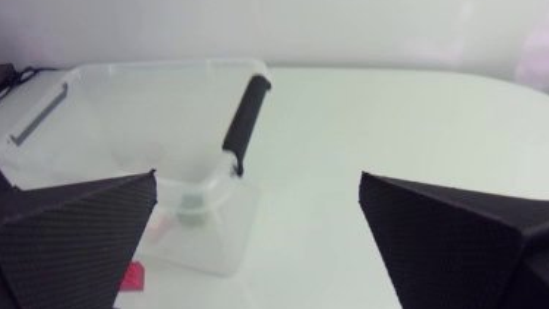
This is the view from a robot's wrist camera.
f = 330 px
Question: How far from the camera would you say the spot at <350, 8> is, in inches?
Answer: 22.9 in

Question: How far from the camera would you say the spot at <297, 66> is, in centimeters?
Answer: 69.6 cm

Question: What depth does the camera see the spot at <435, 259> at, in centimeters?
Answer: 7.5 cm

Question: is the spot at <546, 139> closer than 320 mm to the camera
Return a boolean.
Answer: false

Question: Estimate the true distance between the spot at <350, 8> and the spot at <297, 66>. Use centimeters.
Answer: 17.5 cm

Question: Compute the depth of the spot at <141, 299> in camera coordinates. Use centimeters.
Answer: 34.0 cm

